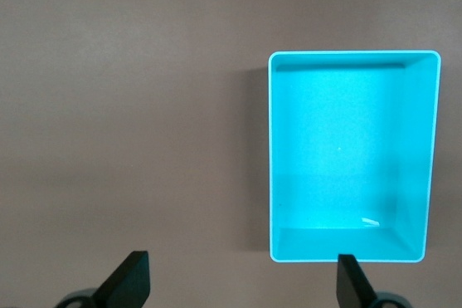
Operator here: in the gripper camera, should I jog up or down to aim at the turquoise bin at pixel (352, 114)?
Up.
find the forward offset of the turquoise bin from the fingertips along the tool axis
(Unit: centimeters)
39.5 cm.
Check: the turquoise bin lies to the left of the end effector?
No.
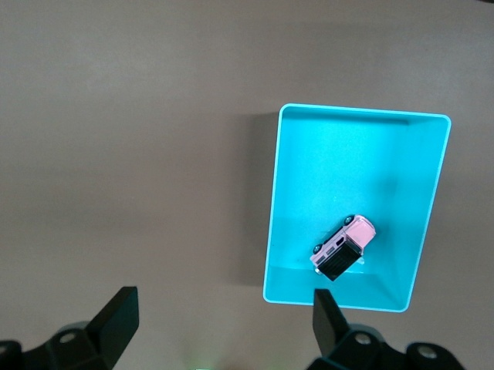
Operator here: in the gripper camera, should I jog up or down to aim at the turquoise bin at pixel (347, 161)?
Up.
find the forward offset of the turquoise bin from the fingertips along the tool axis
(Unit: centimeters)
36.9 cm.
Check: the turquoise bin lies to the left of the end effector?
No.
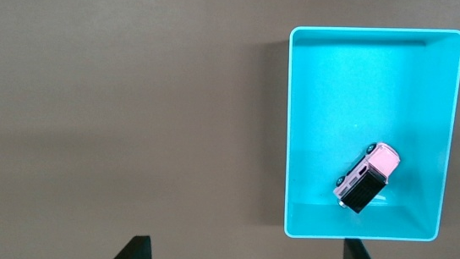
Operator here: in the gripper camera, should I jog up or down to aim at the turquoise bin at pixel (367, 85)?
Up.
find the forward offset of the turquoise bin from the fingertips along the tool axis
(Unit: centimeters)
40.1 cm.
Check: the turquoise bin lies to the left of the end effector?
No.
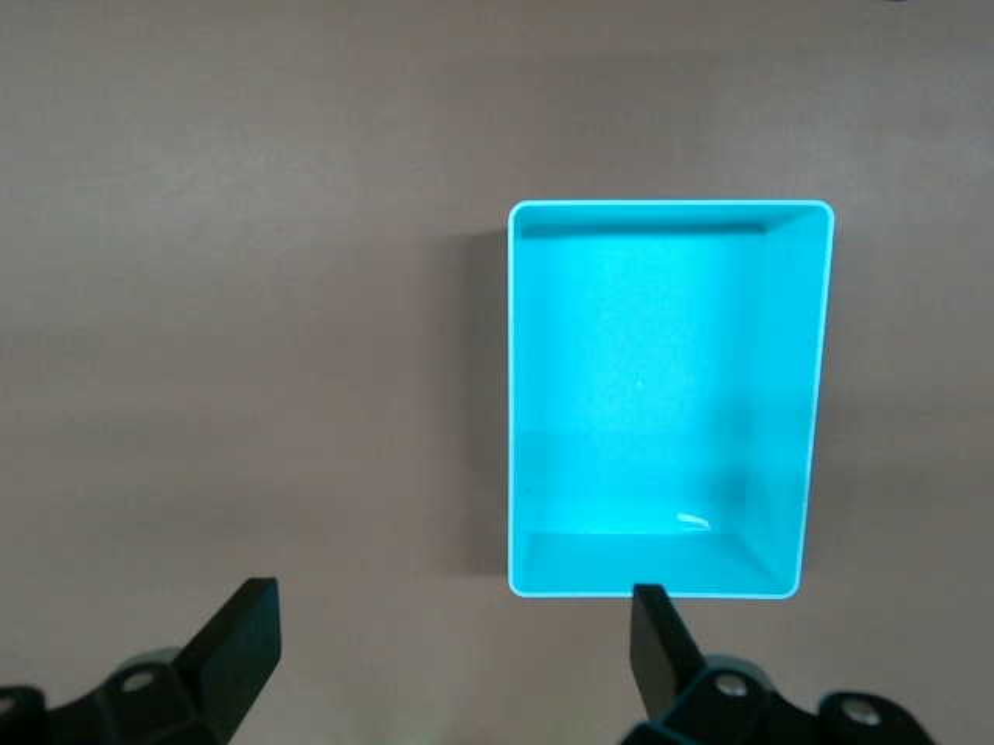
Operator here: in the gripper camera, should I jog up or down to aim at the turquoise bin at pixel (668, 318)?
Up.
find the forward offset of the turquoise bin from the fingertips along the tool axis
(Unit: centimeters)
39.1 cm.
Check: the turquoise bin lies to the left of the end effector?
No.
